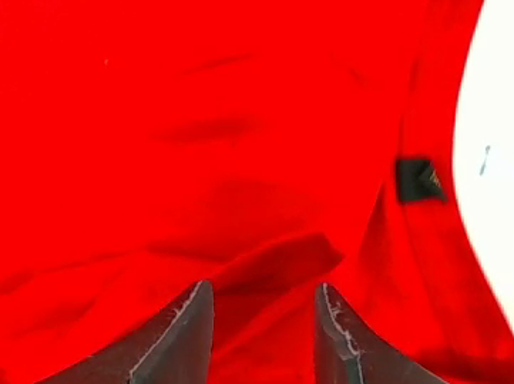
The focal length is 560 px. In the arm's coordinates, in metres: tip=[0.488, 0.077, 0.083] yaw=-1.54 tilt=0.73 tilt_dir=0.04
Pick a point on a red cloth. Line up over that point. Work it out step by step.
Red cloth: at (106, 105)
Going straight down, the gripper lands at: (269, 256)
Gap right in the image ≈ -0.059 m
Gap up in the image ≈ 0.055 m
Image right, in the arm's axes = (cos(yaw), sin(yaw)) = (cos(-1.54), sin(-1.54)) = (0.031, -1.000)
Image up, in the arm's axes = (-sin(yaw), cos(yaw)) = (1.000, 0.031)
Move = gap right × image right + gap up × image up = -0.059 × (0.031, -1.000) + 0.055 × (1.000, 0.031) = (0.053, 0.061) m
Target = tip + move = (0.488, 0.077) + (0.053, 0.061) = (0.541, 0.138) m
Distance to move = √(0.053² + 0.061²) = 0.081 m
Lined up before the move (within 0.02 m)? 0.081 ≥ 0.02, so no
